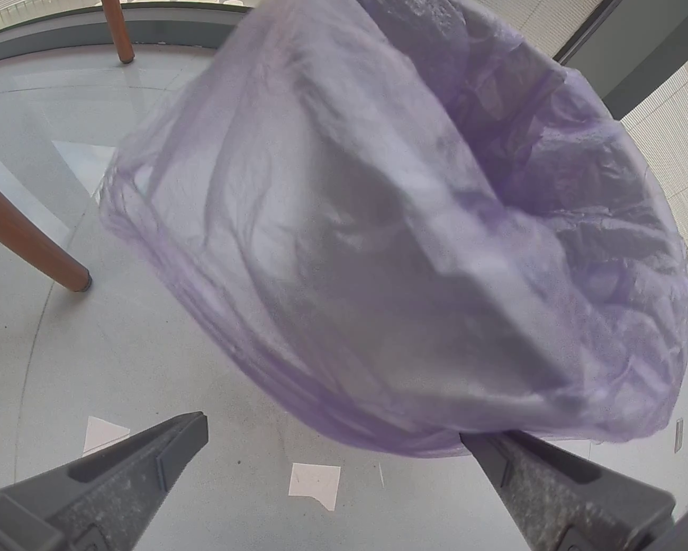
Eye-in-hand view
The distance between the camera and the spot at (84,369) comes out to 18.8 cm.
The depth of the spot at (87,179) is 24.8 cm.
The camera depth at the spot at (107,259) is 22.9 cm.
The spot at (94,381) lies at roughly 18.8 cm from the camera.
The spot at (87,179) and the spot at (107,259) are 12.7 cm apart.
